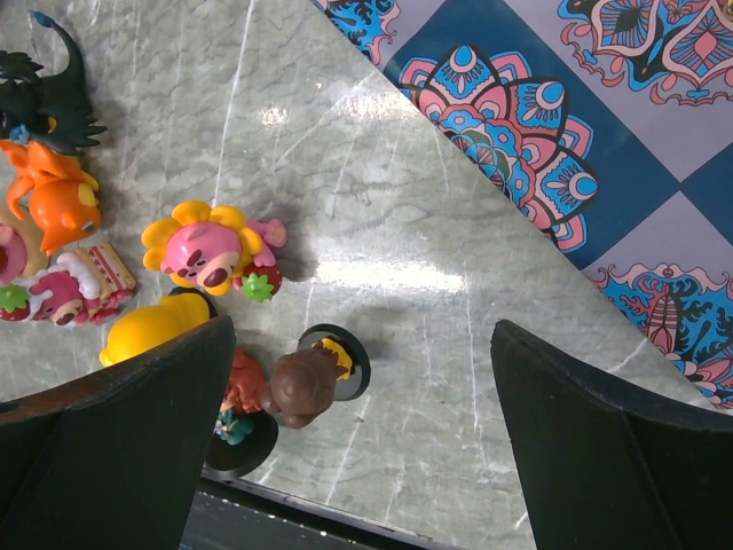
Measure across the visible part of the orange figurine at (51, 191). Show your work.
Physical size ≈ 6.4 cm
Edge pixels: (47, 146), (58, 250)
Size in pixels = √((58 − 47)² + (250 − 146)²) = 105 px
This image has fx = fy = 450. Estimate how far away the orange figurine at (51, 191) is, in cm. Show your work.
Distance = focal length × physical size / size in pixels = 450 × 6.4 / 105 = 27.4 cm
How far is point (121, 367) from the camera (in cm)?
9.9
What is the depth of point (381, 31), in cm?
19.1
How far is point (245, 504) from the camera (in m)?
0.321
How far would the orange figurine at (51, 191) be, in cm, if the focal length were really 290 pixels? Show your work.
Distance = focal length × physical size / size in pixels = 290 × 6.4 / 105 = 17.7 cm
